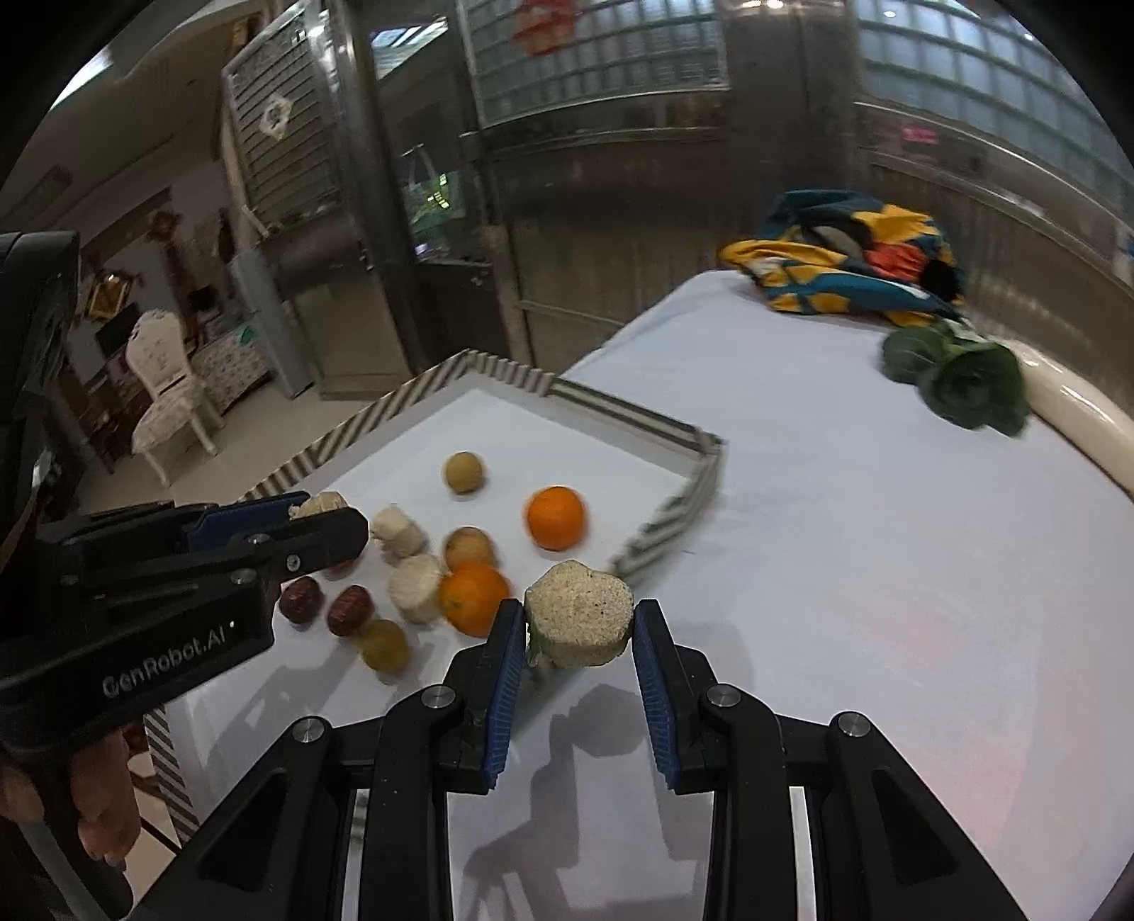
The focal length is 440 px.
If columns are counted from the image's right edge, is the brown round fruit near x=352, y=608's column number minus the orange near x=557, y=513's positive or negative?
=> positive
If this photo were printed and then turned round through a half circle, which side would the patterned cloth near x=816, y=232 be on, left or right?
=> left
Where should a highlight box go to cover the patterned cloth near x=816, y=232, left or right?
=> right
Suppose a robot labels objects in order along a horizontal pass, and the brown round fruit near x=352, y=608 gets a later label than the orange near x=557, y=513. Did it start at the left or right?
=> right
